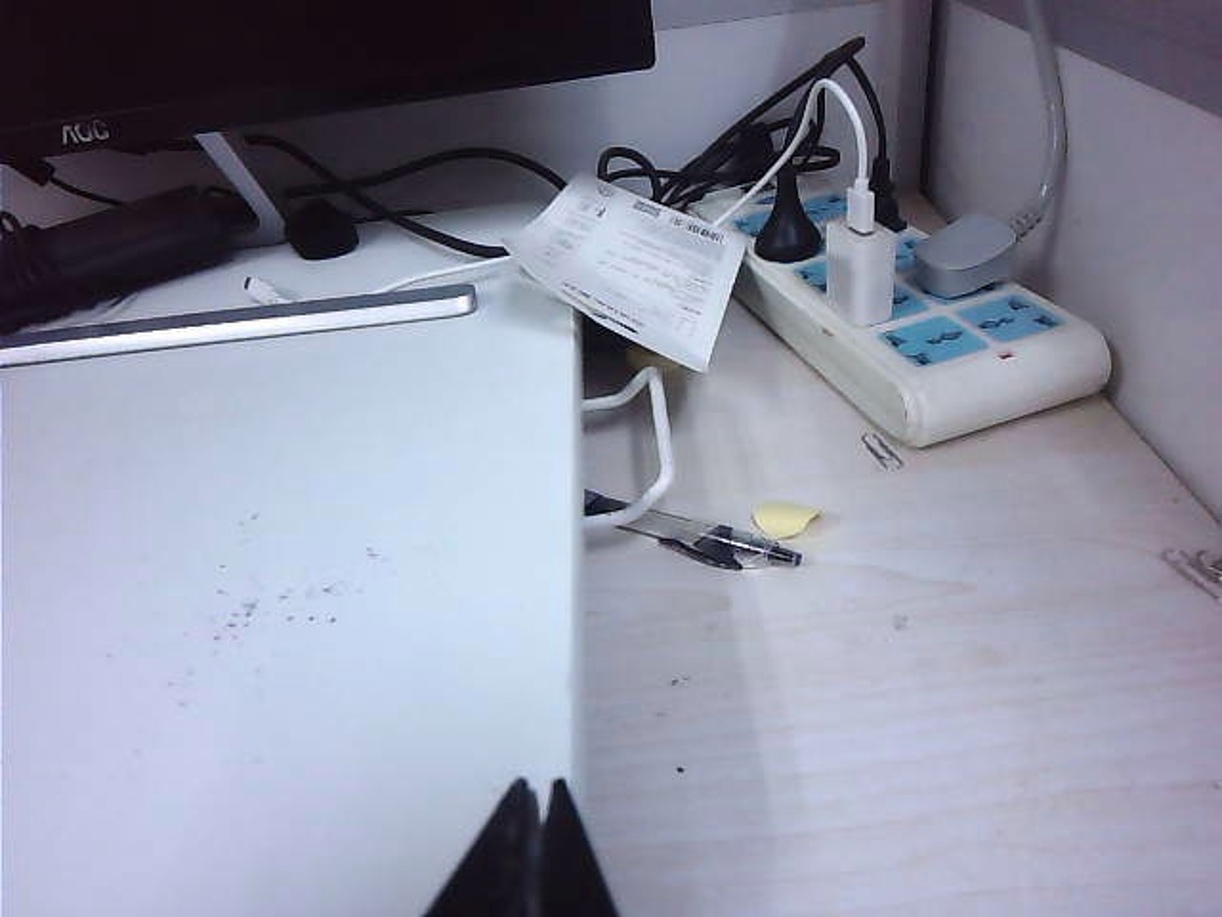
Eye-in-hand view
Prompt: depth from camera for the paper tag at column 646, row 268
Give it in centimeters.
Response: About 43.4 centimeters.

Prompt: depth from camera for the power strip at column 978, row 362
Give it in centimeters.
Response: About 37.0 centimeters.

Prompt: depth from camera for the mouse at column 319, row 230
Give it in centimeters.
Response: About 49.3 centimeters.

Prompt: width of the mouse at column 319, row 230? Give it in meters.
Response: About 0.037 meters.

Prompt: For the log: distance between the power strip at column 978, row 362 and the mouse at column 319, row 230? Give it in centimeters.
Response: About 35.6 centimeters.

